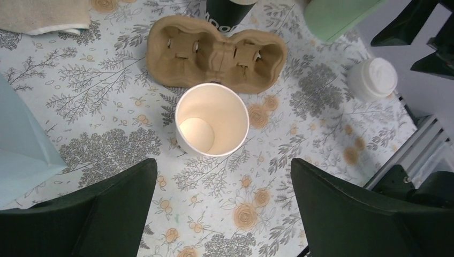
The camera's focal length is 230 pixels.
Which horizontal way, in image terms, does the beige napkin @ [32, 17] need to be moved to align with the gripper?
Answer: right
what move in the camera's directions, left/right, up/down and forward/back, gets the beige napkin @ [32, 17] to where the brown pulp tray @ [194, 57] is?
Answer: right 20.4cm; down 2.9cm; forward 7.9cm
Does the cup lie to the left of the gripper?
Answer: yes
On screen, must the cup move down or up to reach the beige napkin @ [32, 17]?
Answer: up
